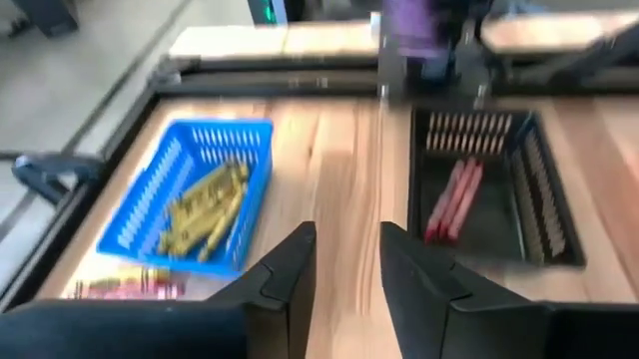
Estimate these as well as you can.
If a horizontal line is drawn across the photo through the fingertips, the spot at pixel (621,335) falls below it.
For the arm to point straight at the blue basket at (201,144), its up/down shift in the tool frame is 26 millimetres down.
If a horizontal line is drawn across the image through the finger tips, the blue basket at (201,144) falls above it.
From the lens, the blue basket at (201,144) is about 352 millimetres away.
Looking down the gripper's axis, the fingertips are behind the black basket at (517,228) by 153 millimetres.
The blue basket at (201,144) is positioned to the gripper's left.
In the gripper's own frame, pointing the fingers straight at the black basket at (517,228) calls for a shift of 160 millimetres to the right and 78 millimetres down.
